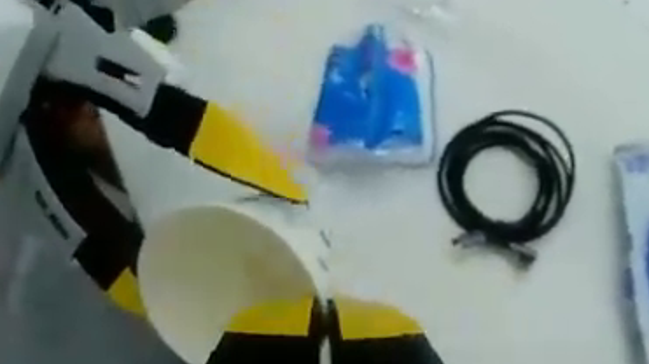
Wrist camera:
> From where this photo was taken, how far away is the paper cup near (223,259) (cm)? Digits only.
11.8
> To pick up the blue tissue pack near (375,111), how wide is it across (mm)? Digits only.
101
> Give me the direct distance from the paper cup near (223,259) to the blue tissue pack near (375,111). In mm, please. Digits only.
203
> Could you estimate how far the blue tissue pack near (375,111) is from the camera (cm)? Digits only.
29.6
